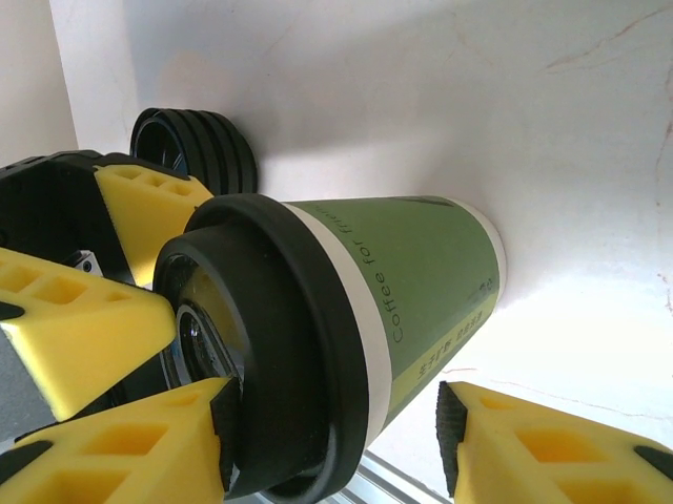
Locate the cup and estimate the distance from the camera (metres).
(421, 284), 0.115 m

